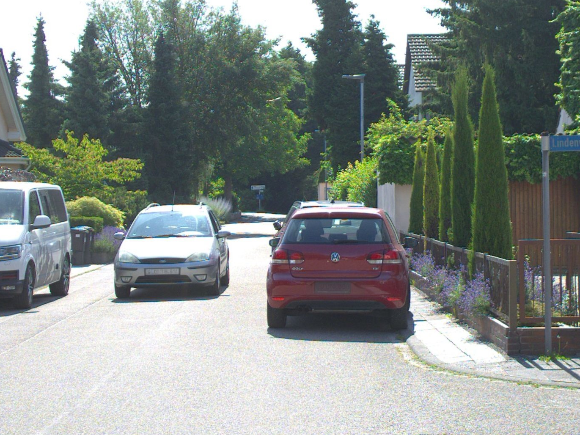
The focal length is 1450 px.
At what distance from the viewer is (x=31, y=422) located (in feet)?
34.0

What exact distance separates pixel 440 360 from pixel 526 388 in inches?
93.3

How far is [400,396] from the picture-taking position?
11741 millimetres

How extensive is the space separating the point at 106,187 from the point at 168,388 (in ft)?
123

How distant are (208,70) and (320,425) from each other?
5675 cm

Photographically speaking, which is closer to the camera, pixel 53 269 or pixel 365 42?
pixel 53 269

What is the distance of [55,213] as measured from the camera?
76.2ft

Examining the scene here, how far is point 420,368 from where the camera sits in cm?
1382

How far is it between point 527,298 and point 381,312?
10.7 feet

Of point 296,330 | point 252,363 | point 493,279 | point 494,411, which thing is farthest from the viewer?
point 296,330

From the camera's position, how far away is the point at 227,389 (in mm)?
12083

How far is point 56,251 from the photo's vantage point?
75.1 ft

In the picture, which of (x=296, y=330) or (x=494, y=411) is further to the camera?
(x=296, y=330)

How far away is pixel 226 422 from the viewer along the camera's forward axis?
10145 mm

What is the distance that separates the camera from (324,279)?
56.2ft

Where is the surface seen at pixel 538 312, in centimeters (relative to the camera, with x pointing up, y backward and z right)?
(-97, -1488, 255)

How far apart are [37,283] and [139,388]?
9.84 meters

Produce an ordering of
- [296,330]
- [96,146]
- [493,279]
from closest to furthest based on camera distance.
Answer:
1. [493,279]
2. [296,330]
3. [96,146]

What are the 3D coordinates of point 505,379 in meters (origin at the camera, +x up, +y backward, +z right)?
(-1.44, -12.96, 1.93)

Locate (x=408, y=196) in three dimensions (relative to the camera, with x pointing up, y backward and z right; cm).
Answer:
(43, -2935, 239)

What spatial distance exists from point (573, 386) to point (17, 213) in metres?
12.9

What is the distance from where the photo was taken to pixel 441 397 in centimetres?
1169

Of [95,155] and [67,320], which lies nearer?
[67,320]
